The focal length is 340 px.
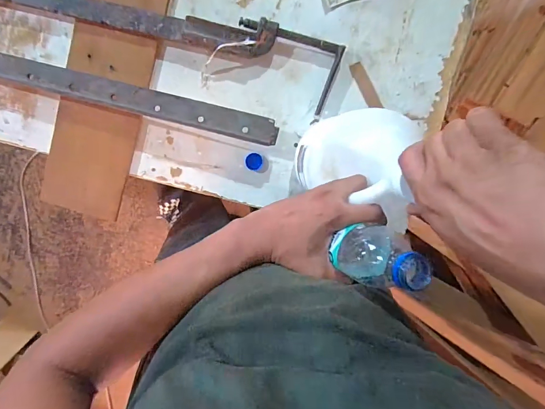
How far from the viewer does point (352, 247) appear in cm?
34.6

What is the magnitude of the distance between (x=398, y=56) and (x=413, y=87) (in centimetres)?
5.9

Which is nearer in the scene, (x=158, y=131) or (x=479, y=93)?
(x=158, y=131)

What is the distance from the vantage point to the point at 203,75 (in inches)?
22.51

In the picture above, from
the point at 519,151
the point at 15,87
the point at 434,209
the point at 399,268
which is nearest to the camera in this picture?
the point at 519,151

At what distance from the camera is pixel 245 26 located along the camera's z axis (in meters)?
0.542

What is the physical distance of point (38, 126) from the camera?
56.5 cm

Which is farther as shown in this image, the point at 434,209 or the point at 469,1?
the point at 469,1

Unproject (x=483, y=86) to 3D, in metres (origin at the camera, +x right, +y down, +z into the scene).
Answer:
(0.639, -0.369, 1.111)

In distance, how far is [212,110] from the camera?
536mm

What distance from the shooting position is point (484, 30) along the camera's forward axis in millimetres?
1228

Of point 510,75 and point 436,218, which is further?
point 510,75

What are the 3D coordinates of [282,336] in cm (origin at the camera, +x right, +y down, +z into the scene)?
(0.5, 10.4, 27.8)

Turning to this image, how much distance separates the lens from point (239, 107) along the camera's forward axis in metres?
0.598

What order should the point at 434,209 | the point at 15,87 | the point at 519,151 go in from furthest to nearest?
the point at 15,87, the point at 434,209, the point at 519,151

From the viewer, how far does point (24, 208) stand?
133.0 centimetres

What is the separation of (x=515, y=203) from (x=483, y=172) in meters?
0.029

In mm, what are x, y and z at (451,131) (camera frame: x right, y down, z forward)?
(136, -58, 279)

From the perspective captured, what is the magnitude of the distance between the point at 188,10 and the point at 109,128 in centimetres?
24.3

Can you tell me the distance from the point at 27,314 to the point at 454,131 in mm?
1730

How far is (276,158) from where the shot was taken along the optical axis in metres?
0.605

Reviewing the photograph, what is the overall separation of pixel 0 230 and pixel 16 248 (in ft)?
0.373

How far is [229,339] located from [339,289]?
0.116 m
